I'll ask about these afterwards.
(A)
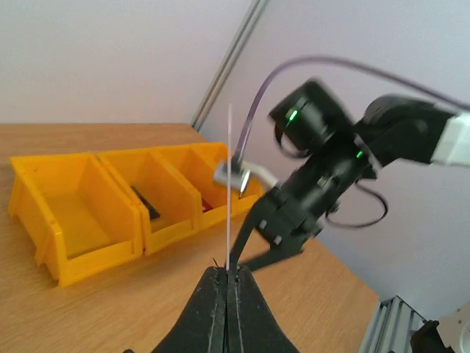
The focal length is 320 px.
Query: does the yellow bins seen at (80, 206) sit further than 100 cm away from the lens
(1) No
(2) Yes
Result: 1
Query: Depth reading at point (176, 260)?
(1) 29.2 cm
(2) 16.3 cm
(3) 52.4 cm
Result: 3
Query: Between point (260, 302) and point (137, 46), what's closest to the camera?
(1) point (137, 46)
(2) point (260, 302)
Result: 2
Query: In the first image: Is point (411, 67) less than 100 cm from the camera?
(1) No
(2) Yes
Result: 2
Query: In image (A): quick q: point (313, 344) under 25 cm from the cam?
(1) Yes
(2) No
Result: 2
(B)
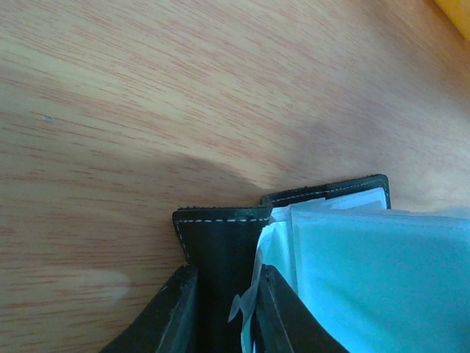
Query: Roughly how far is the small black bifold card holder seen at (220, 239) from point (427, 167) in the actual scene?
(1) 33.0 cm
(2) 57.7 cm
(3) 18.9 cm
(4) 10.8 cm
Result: 3
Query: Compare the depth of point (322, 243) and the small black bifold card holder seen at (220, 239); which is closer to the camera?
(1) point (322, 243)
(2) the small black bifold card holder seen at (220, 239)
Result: 2
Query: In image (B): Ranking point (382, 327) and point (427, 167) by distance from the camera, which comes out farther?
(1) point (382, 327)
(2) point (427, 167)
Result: 2
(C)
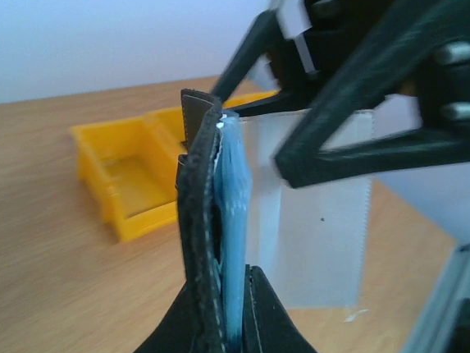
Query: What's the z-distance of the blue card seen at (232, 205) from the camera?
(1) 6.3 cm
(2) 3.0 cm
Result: 1
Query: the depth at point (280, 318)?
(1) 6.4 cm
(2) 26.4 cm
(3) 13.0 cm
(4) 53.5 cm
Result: 1
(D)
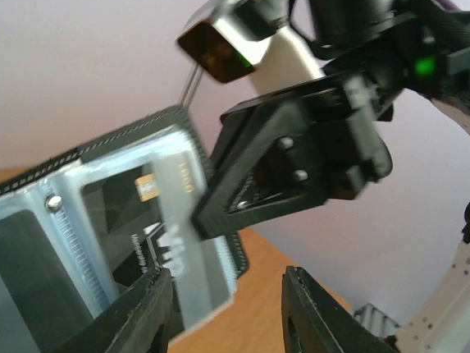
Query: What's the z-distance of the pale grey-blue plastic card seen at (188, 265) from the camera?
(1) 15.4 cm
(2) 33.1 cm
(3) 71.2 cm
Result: 1
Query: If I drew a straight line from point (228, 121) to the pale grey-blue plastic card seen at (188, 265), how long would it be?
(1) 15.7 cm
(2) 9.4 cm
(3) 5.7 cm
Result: 2
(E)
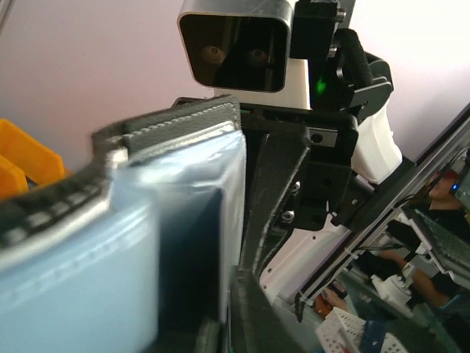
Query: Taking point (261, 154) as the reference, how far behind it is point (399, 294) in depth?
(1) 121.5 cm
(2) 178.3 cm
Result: 1
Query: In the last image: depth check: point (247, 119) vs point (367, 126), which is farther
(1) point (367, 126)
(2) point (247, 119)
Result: 1
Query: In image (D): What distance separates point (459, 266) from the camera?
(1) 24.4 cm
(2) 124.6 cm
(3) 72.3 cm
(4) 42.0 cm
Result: 4
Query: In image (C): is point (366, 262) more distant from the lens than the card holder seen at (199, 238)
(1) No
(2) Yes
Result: 2
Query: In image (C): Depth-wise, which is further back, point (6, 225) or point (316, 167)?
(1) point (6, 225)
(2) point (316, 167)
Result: 1
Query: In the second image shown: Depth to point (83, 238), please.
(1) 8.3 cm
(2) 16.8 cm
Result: 1
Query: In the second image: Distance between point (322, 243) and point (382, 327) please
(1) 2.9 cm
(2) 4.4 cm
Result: 1
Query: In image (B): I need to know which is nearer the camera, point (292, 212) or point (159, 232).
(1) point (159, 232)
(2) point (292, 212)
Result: 1
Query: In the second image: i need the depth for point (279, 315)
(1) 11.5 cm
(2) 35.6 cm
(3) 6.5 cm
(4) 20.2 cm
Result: 3
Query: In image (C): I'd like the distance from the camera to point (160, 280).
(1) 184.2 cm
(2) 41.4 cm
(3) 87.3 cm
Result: 2
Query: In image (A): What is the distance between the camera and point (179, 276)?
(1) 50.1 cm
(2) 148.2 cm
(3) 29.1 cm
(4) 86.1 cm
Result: 1
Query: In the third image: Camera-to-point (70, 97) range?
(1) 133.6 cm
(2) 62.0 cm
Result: 2
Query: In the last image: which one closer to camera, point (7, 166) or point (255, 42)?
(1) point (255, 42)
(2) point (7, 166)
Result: 1
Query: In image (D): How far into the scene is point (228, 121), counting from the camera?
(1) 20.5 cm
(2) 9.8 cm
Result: 1
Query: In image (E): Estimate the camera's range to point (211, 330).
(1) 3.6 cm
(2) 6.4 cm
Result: 2
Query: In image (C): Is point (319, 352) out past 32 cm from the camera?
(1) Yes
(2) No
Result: 1
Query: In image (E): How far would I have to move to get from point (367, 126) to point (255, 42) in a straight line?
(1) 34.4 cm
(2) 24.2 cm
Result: 2
